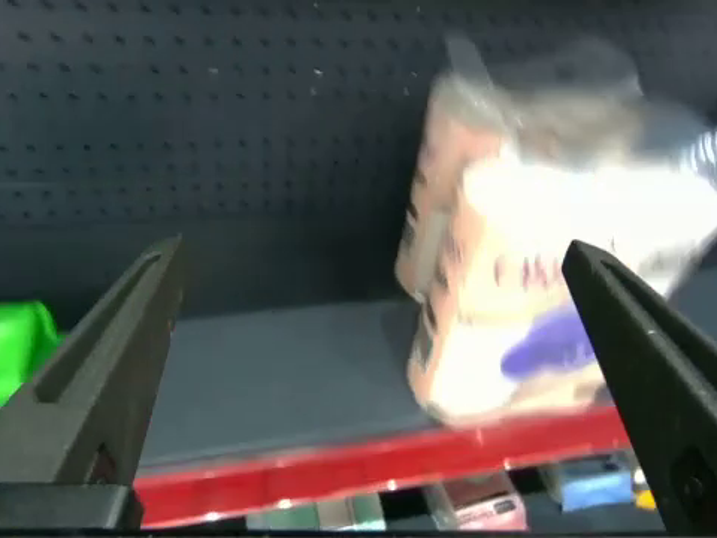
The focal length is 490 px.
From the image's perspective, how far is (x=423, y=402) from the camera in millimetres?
374

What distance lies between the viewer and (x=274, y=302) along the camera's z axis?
43.9cm

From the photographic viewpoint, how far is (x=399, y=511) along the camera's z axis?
2.341 ft

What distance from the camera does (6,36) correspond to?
15.01 inches

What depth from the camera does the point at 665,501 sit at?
9.1cm

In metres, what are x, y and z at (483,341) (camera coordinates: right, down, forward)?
(0.077, 0.045, 0.306)

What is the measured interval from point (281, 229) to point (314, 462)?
0.255 meters

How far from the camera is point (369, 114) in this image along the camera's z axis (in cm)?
49.3

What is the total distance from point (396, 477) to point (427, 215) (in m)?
0.206

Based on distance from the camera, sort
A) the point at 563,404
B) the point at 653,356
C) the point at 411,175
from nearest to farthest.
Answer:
the point at 653,356
the point at 563,404
the point at 411,175

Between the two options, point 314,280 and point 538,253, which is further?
point 314,280

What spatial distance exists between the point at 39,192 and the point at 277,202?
225mm

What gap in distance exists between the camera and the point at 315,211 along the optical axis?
1.775 ft

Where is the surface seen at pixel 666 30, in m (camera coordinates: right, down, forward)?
(0.303, -0.235, 0.497)

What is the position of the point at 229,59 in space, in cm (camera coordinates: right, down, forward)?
(-11.3, -18.3, 43.1)

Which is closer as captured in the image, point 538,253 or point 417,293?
point 538,253

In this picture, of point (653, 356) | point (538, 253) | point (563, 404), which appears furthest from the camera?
point (563, 404)

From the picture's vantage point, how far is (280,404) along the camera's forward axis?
0.360 m

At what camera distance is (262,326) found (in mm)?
416

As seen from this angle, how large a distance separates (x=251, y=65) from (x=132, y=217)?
19.4cm

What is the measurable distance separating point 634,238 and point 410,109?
0.940 feet

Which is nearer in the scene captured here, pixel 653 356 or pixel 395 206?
pixel 653 356

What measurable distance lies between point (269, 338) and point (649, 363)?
34.0 centimetres
